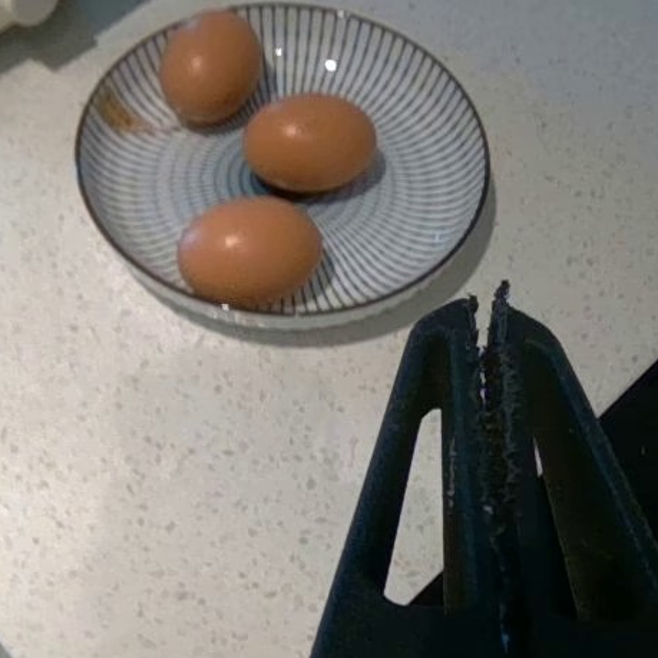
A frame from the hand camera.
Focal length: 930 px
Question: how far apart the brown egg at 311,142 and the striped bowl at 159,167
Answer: Somewhere around 7.8 centimeters.

